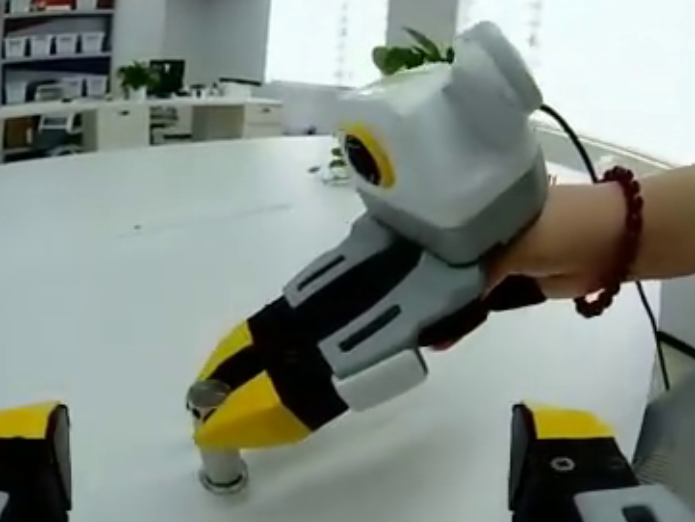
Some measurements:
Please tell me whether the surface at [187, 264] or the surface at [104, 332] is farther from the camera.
the surface at [187, 264]
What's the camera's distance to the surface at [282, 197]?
69.6 cm
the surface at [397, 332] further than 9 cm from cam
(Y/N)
Y
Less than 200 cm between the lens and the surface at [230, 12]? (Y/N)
N
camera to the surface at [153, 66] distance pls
298.7 cm
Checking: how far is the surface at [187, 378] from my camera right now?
26.9 cm
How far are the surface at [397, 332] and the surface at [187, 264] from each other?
33.7 cm
